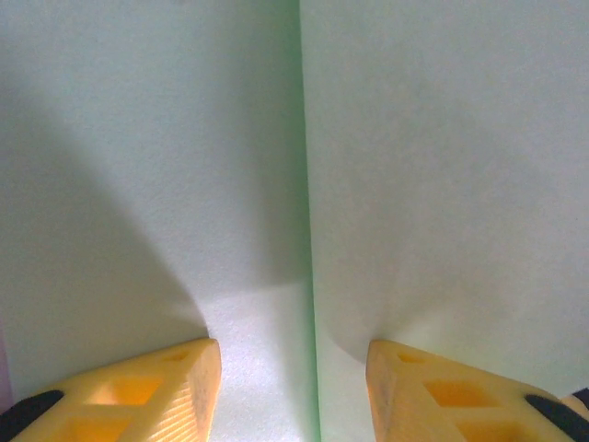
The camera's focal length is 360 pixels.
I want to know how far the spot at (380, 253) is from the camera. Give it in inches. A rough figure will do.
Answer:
4 in
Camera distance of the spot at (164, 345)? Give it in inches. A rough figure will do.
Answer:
3 in
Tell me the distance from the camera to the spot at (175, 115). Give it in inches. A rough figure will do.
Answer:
3 in
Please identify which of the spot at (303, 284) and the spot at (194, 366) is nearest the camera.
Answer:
the spot at (194, 366)
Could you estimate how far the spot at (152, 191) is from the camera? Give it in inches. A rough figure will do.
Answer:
3 in
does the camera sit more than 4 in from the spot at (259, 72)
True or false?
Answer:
false
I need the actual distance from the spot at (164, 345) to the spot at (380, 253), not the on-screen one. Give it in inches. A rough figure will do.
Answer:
2 in
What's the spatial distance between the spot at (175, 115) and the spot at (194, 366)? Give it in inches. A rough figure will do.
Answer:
2 in
